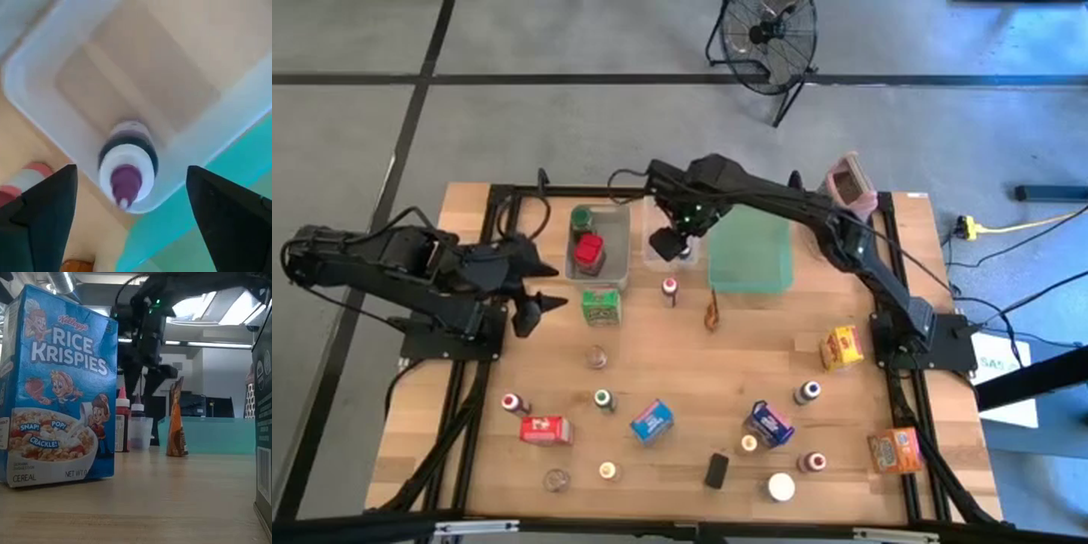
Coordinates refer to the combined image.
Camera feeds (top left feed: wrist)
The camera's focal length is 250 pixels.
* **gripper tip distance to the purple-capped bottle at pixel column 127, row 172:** 0.005m
